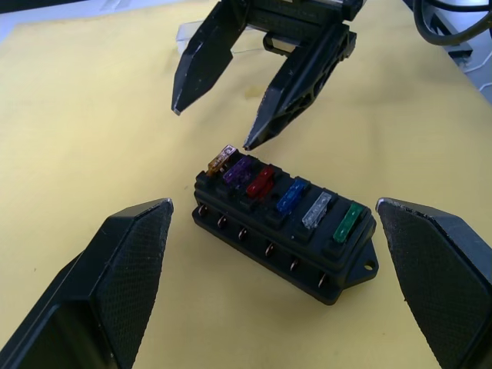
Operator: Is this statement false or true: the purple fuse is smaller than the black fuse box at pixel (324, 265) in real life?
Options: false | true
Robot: true
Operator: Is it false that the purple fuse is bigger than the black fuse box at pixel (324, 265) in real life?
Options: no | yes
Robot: yes
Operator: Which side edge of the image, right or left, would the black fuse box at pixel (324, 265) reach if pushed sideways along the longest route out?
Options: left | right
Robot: left
